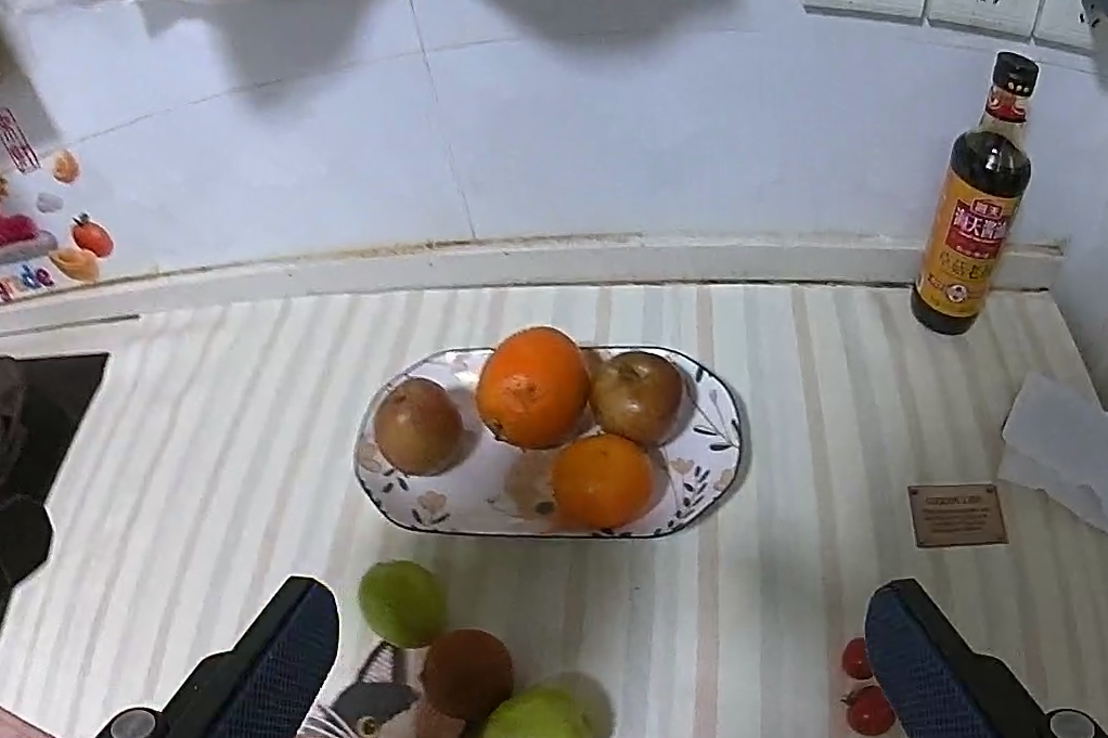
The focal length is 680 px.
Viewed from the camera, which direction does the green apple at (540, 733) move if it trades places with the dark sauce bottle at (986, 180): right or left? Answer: right
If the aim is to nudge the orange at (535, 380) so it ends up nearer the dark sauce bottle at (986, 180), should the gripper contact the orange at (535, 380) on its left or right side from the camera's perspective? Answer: left
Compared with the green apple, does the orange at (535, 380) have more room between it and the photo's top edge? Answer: no
